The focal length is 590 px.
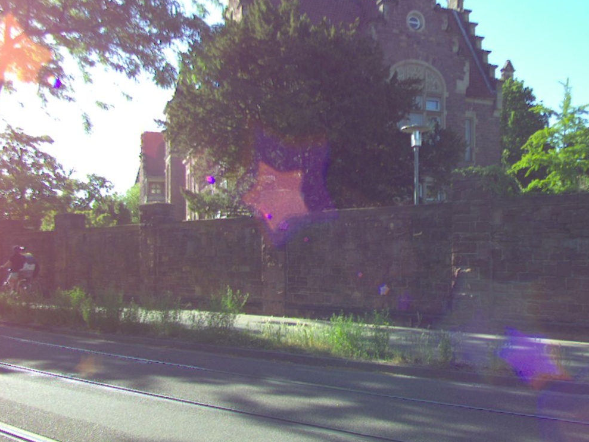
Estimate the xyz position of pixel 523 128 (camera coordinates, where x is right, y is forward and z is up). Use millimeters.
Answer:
(24035, 61621, 9464)

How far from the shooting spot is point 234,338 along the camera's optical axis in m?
10.0

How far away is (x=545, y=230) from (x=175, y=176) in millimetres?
61834

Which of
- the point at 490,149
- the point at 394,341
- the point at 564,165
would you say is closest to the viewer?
the point at 394,341

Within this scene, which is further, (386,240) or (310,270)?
(310,270)

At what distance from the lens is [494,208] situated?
10.1 m

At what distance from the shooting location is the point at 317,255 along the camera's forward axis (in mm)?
12700

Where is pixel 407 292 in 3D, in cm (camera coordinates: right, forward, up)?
(216, 1116, -132)

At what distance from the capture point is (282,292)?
13.2m

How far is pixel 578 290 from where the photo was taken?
30.0 feet

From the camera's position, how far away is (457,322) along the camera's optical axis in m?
10.4

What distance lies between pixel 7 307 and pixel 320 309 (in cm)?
797

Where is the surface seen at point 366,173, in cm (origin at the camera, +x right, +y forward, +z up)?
(227, 1853, 145)

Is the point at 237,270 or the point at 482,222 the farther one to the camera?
the point at 237,270

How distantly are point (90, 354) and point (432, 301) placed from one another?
6.06 m

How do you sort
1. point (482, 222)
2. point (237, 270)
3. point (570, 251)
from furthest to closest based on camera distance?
point (237, 270), point (482, 222), point (570, 251)

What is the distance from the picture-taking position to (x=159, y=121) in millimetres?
20508

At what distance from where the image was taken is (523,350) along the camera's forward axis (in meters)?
8.34

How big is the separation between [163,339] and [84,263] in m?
9.44

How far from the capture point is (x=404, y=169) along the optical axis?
20769 millimetres

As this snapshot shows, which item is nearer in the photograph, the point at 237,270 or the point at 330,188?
the point at 237,270

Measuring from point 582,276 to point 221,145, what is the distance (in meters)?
16.0

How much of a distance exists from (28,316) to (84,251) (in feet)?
15.7
